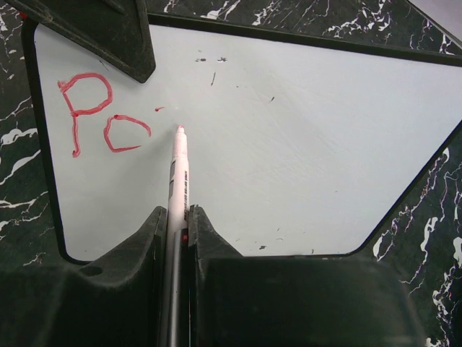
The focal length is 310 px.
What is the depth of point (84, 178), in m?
0.219
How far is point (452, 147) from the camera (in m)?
0.439
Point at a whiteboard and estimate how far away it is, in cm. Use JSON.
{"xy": [318, 124], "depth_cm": 21.7}
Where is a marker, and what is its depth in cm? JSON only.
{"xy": [177, 209], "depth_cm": 14.1}
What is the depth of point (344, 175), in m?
0.254
